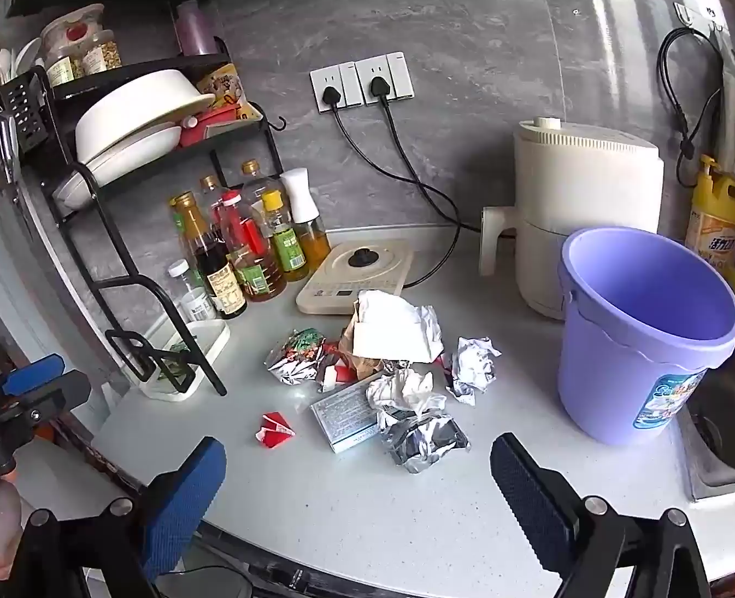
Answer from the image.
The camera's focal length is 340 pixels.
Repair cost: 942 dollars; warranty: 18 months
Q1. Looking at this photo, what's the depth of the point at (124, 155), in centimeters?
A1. 29.4 centimetres from the camera.

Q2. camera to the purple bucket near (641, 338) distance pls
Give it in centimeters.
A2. Maybe 16.7 centimetres.

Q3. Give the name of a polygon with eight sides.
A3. An octagon

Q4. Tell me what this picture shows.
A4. A robot gripper faces a kitchen counter with crumpled wrappers and paper, a rack with bottles, small appliances and a bucket.

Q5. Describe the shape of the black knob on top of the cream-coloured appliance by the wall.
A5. The knob is round.

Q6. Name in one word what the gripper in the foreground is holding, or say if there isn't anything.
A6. Nothing

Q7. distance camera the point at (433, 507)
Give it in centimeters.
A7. Approximately 25.7 centimetres.

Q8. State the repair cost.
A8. The repair cost is 942 dollars.

